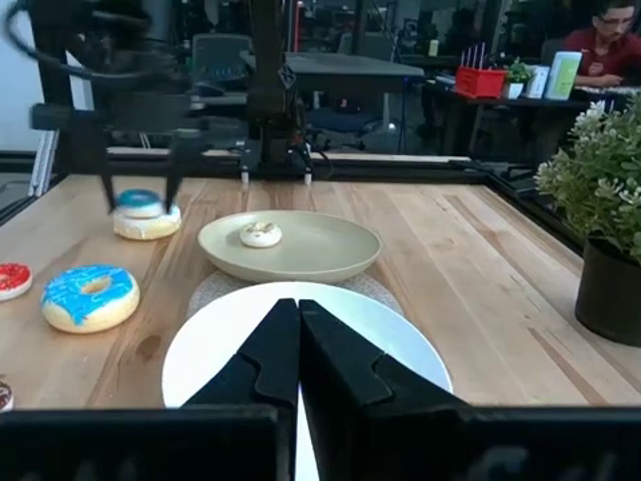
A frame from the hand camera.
As seen in the photo, from the potted plant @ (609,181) the gripper is off to the left.
Decreasing the gripper's distance from the white plate @ (221,326) requires a lateral move to the left.
In this photo, the way the beige plate @ (325,251) must go, left or right, to reach the white plate @ (221,326) is left.
Horizontally, the white donut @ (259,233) falls on this side of the gripper in the photo: left
the beige plate @ (325,251) is the destination; in depth from the camera, the potted plant goes farther
For the white plate @ (221,326) versus the potted plant in the camera frame, the vertical direction is down.
In image terms, the vertical direction the white plate @ (221,326) must move to reach the beige plate @ (325,251) is up.
The white donut is the target; the vertical direction the white plate @ (221,326) needs to travel in the image is up.
